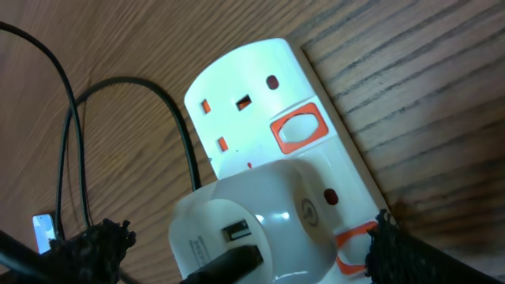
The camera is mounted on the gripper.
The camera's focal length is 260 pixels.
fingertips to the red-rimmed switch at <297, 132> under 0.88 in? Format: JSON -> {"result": false}
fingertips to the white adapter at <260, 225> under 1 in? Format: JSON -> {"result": true}
